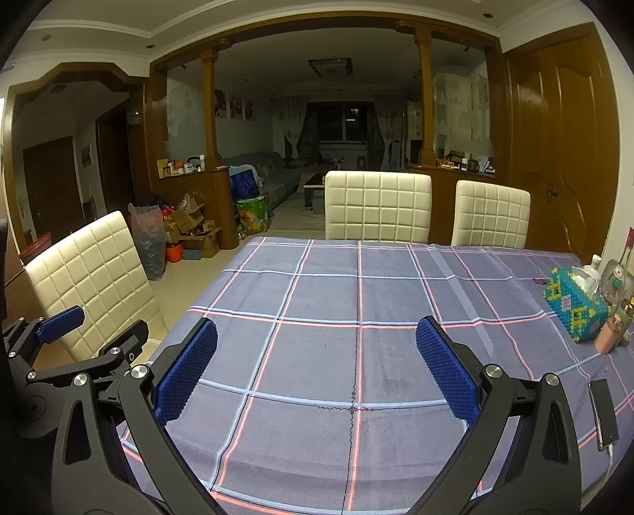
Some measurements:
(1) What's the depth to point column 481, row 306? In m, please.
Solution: The camera is separated from point column 481, row 306 by 0.442 m.
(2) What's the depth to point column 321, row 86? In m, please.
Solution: The camera is separated from point column 321, row 86 by 4.629 m.
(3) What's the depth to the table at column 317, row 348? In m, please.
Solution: The camera is separated from the table at column 317, row 348 by 0.387 m.
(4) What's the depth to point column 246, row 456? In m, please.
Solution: The camera is separated from point column 246, row 456 by 0.212 m.
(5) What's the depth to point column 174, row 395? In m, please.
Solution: The camera is separated from point column 174, row 395 by 0.073 m.
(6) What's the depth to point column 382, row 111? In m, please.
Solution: The camera is separated from point column 382, row 111 by 4.808 m.
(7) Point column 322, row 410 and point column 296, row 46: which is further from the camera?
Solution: Comparing point column 296, row 46 and point column 322, row 410, the more distant object is point column 296, row 46.
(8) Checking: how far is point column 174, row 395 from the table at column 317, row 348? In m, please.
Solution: Point column 174, row 395 and the table at column 317, row 348 sit about 0.335 m from each other.
